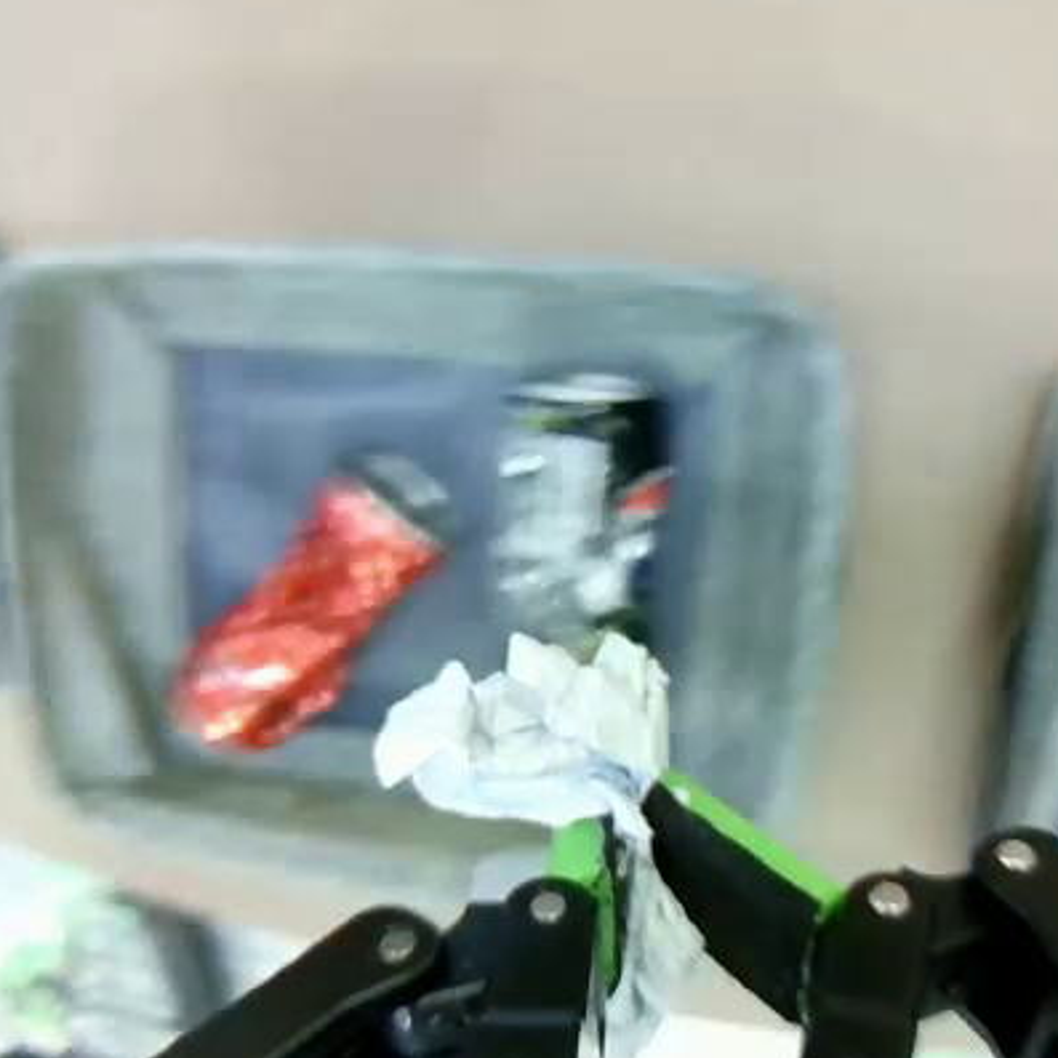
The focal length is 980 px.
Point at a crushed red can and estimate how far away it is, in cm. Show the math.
Pixel: (267, 667)
Endpoints: (210, 742), (425, 473)
Size in pixels = √((425 - 210)² + (742 - 473)²) = 344 px
Actual size ≈ 13.4 cm
Distance from the camera = focal length · actual size / size in pixels = 980 · 13.4 / 344 = 38.2 cm
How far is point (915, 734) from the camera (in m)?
0.361
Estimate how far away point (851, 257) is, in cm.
32.6
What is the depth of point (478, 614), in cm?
37.4
